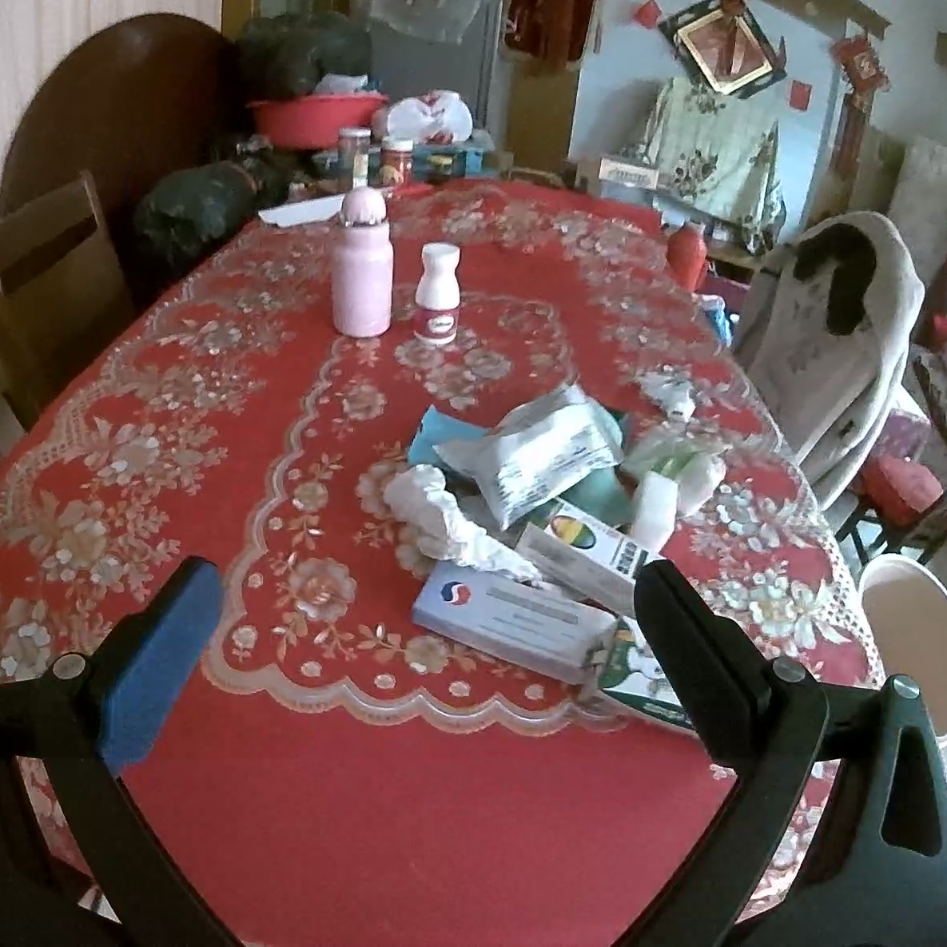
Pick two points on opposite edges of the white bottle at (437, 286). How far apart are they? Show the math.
Physical size ≈ 11.3 cm
Opposite edges: (436, 344), (439, 242)
Size in the image = √((439 − 436)² + (344 − 242)²) = 102 px
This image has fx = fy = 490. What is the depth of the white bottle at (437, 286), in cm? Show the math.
Distance from the camera = focal length × physical size / size in the image = 490 × 11.3 / 102 = 54.3 cm
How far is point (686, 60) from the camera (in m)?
1.94
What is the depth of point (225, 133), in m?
1.28
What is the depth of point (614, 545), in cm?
30.5
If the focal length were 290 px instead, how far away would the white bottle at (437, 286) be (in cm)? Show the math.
Distance from the camera = focal length × physical size / size in the image = 290 × 11.3 / 102 = 32.1 cm
